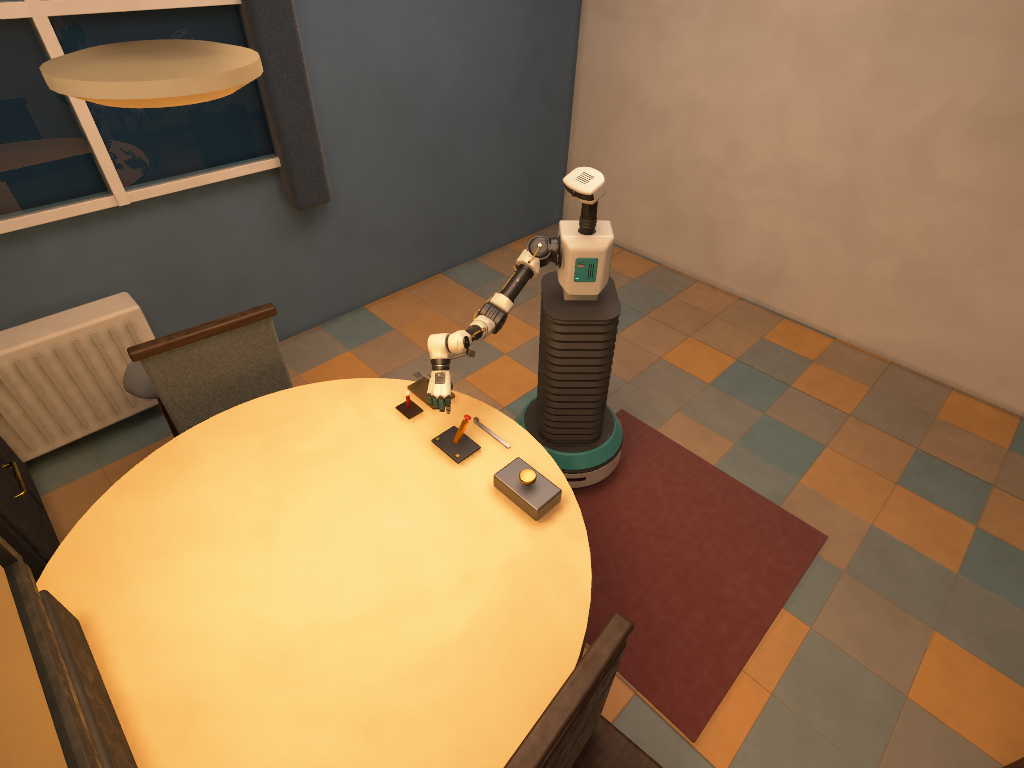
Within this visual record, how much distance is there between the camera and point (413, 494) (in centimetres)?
176.1

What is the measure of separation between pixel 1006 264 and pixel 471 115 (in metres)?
3.34

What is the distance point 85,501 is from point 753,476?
3.30 m

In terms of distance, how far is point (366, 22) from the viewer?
3.00 meters

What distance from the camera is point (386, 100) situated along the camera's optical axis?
3301 mm

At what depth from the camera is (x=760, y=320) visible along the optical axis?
3.93m

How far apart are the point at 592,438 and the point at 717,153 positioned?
2471 mm

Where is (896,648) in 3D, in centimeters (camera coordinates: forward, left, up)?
(216.1, -153.3, -105.5)

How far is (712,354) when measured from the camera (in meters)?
3.60

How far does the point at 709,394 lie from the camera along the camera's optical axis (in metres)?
3.30

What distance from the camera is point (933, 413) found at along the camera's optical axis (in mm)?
3219

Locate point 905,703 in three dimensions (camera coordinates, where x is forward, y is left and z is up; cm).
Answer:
(200.8, -145.8, -118.4)

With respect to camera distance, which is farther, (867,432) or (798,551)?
(867,432)

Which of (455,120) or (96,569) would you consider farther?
(455,120)

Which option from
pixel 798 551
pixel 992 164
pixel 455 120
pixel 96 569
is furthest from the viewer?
pixel 455 120

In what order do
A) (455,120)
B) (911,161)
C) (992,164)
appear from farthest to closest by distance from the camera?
(455,120), (911,161), (992,164)

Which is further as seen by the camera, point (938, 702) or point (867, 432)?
point (867, 432)

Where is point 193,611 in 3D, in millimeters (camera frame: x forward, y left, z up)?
(1450, 852, -609)

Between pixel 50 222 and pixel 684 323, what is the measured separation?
362.2 cm

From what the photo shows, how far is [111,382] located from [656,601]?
279.3cm

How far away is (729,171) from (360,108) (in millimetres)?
2499

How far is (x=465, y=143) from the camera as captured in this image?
12.735ft

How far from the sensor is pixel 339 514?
1695 mm
